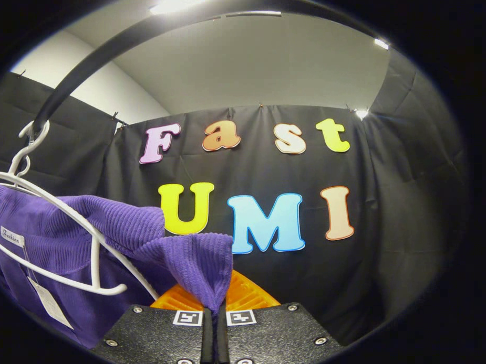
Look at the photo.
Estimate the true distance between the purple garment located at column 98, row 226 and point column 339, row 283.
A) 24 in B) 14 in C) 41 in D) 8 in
C
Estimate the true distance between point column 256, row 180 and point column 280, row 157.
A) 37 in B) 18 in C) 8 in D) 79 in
C
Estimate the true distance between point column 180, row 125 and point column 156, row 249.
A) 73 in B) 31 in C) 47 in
C
